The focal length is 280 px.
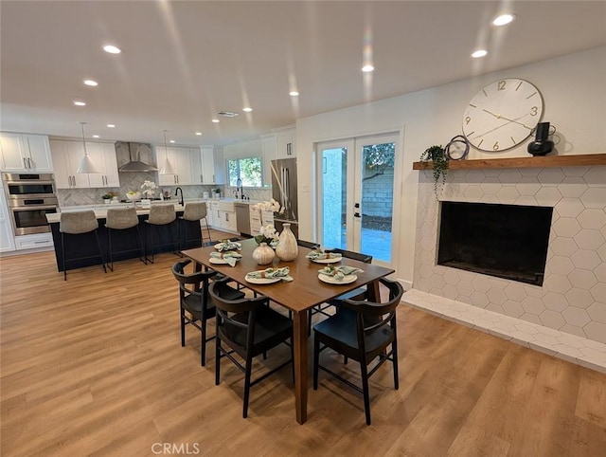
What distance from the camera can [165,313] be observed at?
3217 millimetres

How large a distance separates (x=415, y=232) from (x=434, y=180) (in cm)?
68

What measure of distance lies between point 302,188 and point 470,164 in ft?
8.92

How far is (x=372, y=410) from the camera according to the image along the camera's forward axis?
6.10 feet

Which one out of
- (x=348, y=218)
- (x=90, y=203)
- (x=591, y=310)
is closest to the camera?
(x=591, y=310)

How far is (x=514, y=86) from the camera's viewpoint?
266 cm

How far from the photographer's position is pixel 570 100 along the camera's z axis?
94.8 inches

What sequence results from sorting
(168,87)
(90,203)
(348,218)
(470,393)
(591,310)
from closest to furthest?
(470,393) → (591,310) → (168,87) → (348,218) → (90,203)

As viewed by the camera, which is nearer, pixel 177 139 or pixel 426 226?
pixel 426 226

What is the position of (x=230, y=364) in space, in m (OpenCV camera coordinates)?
(-0.61, 1.14, 2.35)

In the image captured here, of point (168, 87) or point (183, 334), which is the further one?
point (168, 87)

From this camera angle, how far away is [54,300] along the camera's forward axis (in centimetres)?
362

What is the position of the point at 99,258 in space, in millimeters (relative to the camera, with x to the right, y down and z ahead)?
(-3638, 534, 5012)

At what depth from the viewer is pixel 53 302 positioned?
11.6ft

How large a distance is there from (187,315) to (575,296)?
3.82 metres

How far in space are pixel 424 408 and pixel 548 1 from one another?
8.63ft

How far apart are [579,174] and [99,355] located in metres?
4.45

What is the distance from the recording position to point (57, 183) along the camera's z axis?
243 inches

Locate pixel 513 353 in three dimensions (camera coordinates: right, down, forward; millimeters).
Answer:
(1825, 1079, 2424)

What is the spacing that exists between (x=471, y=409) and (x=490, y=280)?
5.11 ft

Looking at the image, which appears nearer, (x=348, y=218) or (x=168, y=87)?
(x=168, y=87)

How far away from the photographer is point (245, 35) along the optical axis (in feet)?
6.55

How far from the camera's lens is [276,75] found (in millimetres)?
2760
